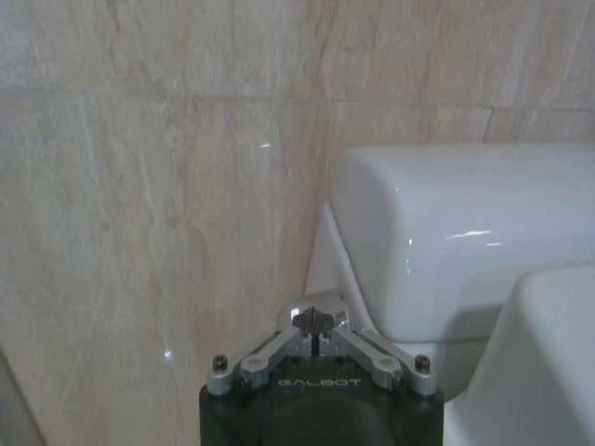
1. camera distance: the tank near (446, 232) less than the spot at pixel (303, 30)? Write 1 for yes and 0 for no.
1
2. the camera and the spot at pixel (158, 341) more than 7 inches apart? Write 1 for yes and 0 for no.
1
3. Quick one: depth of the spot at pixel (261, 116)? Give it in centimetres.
30.8 centimetres
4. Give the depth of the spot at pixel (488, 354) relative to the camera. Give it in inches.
5.9 inches
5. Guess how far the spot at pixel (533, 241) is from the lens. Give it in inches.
7.7 inches
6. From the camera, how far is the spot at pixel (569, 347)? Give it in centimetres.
11.5 centimetres
